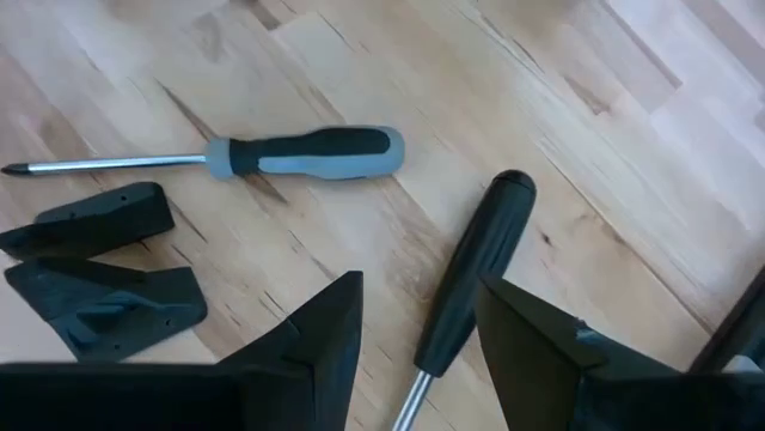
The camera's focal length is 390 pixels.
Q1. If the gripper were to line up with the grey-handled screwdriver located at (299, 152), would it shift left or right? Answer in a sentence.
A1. To grasp the grey-handled screwdriver located at (299, 152), the jaws have to slide left.

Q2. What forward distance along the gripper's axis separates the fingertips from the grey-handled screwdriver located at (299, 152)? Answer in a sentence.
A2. The grey-handled screwdriver located at (299, 152) lies ahead of the gripper tips, along the gripper axis, by 0.10 meters.

